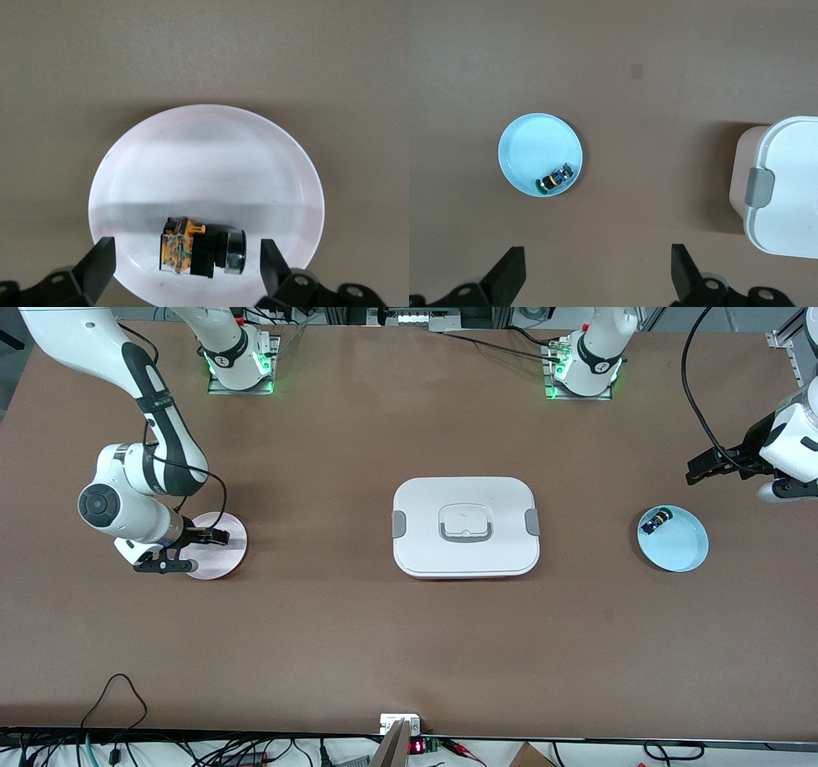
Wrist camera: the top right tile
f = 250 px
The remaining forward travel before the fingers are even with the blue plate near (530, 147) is 389 millimeters.
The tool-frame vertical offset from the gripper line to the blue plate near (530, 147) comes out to 49 millimeters up.
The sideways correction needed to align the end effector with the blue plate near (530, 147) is 178 millimeters left.
